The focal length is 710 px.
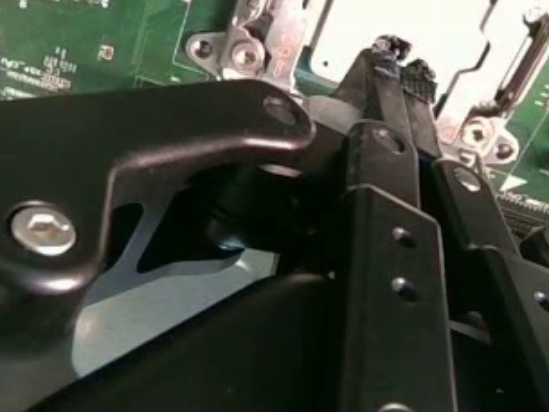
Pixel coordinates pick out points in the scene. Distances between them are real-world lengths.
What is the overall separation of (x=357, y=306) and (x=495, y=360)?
0.073 feet

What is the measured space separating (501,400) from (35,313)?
0.053 m

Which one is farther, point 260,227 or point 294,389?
point 260,227

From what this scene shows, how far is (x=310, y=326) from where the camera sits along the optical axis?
0.084m

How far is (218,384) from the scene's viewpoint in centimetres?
7.3

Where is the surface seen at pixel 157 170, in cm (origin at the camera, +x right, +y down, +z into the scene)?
(-1.5, -0.5, 9.4)

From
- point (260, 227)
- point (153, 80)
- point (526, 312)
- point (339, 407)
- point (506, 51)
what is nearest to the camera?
point (339, 407)

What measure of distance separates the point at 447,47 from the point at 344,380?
0.135m

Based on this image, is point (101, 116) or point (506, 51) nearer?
point (101, 116)

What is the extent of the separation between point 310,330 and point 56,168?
34 millimetres

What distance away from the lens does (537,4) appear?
0.584ft

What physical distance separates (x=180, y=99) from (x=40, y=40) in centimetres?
11.5

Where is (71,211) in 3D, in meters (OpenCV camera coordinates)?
(-0.022, 0.000, 0.078)

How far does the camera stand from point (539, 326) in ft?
0.288

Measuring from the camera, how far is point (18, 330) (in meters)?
0.072

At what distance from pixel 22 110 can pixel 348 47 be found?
11.5cm

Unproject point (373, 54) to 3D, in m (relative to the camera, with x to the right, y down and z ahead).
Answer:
(0.024, -0.036, 0.168)

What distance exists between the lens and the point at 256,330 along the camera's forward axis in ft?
0.266

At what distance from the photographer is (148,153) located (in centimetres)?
9.2

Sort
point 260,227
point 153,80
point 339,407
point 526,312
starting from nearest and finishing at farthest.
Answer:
point 339,407 < point 526,312 < point 260,227 < point 153,80

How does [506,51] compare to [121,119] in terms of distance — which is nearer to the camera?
[121,119]

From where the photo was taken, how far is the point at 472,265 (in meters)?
0.102

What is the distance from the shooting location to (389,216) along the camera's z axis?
9.7 centimetres
